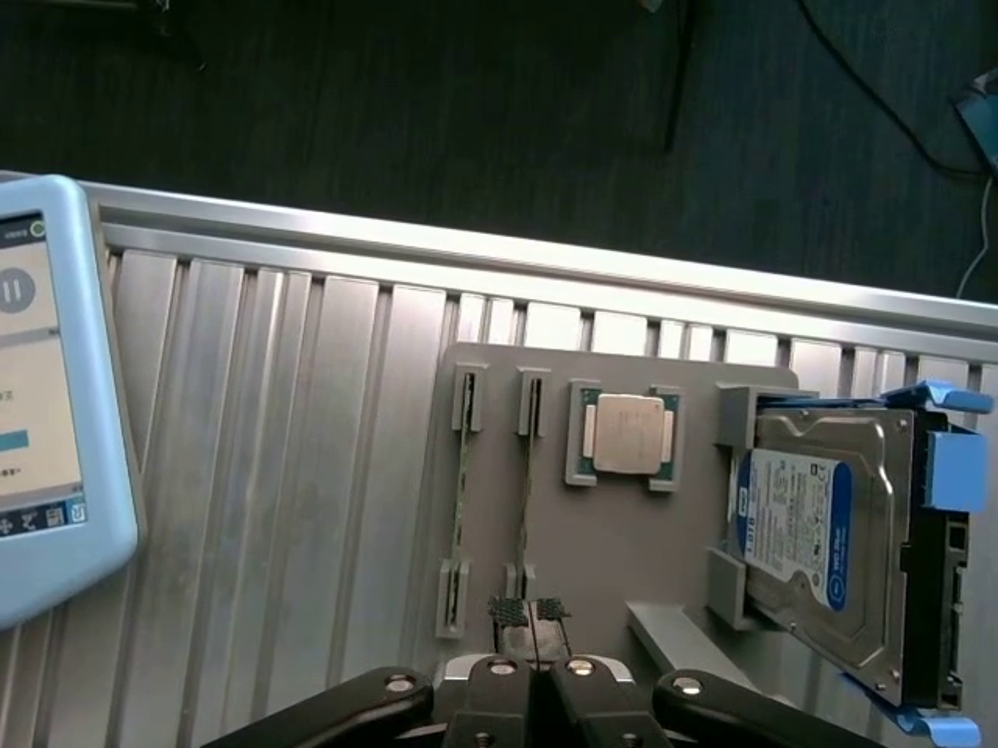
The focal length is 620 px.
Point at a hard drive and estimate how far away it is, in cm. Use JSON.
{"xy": [853, 564], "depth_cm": 23.1}
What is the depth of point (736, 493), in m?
0.336
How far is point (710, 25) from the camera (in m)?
1.279
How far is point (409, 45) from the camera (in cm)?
123.5
